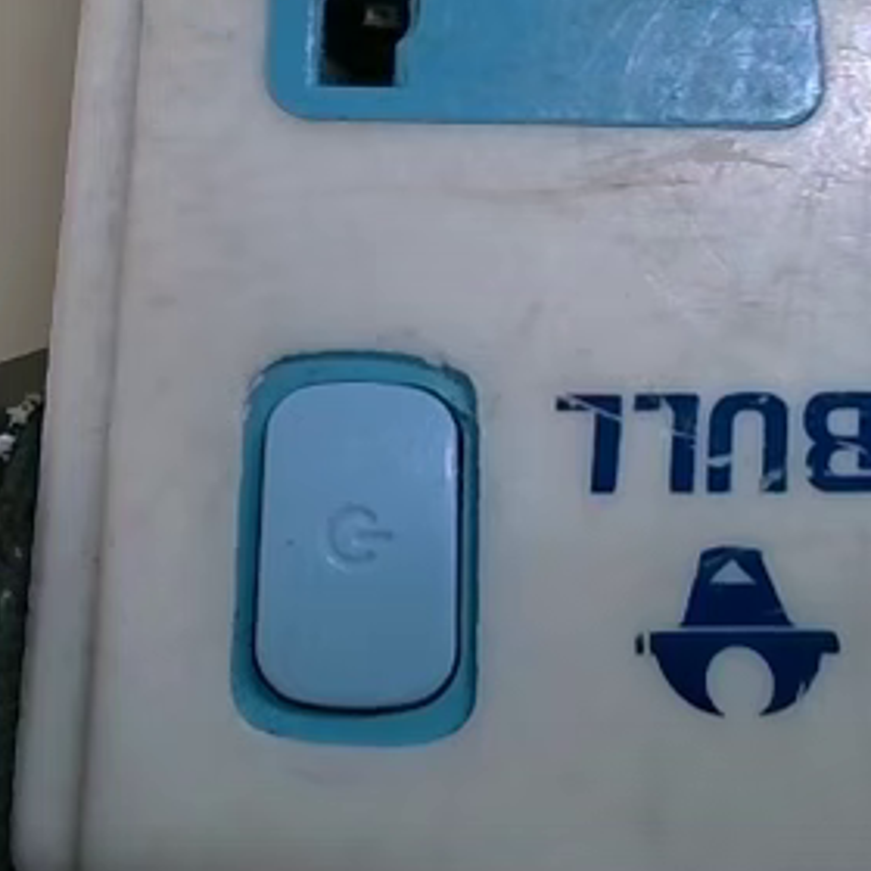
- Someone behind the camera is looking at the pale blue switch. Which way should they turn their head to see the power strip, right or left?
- right
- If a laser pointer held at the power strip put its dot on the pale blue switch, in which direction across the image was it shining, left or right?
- left
